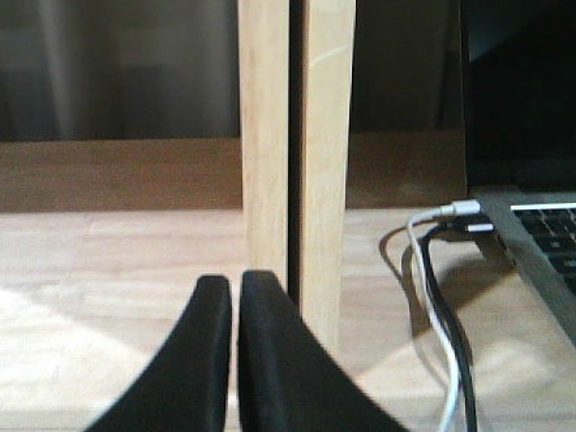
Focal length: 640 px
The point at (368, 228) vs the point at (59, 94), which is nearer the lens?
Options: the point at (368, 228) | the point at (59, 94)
the point at (368, 228)
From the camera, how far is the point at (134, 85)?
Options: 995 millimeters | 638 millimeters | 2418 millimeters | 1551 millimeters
638 millimeters
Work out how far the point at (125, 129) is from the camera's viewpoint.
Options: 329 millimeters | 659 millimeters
659 millimeters
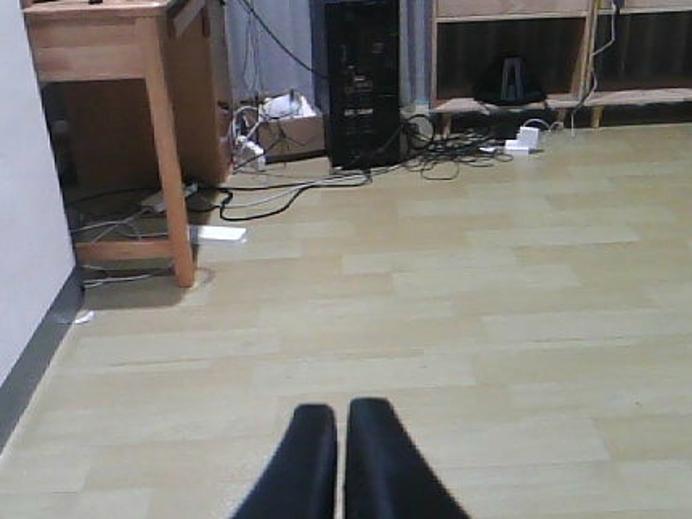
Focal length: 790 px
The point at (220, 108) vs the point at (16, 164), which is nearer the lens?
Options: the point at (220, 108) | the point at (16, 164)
the point at (16, 164)
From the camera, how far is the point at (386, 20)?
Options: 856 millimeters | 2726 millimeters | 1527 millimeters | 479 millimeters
2726 millimeters
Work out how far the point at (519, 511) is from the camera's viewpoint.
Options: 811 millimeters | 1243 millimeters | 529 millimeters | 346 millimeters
1243 millimeters
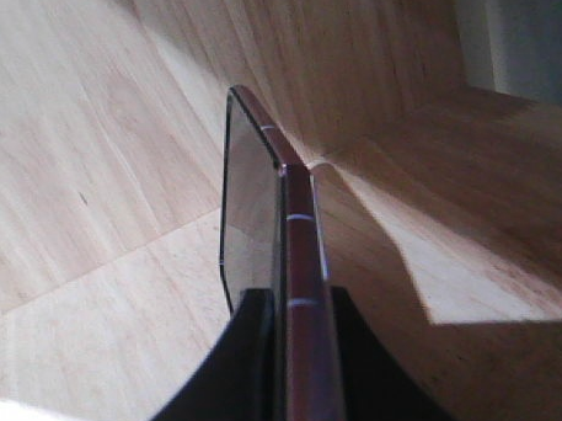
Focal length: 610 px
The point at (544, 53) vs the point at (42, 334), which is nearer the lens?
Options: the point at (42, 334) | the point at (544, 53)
the point at (42, 334)
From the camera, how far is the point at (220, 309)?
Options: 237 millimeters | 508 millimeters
237 millimeters
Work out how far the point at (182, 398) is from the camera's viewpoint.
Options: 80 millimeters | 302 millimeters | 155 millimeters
80 millimeters
